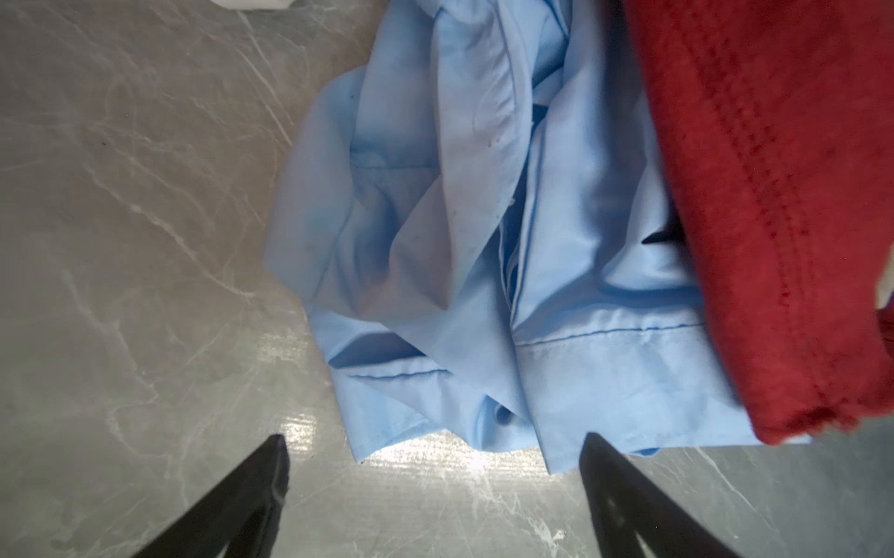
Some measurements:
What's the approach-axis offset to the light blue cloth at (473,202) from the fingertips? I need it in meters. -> 0.036 meters
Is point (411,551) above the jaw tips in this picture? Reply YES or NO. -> NO
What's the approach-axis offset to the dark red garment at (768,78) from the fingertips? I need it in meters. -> 0.027 meters
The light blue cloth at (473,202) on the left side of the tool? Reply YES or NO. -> NO
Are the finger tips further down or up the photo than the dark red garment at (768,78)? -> down
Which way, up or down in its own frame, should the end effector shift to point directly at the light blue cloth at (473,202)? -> up
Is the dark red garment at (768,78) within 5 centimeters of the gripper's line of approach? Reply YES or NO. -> NO
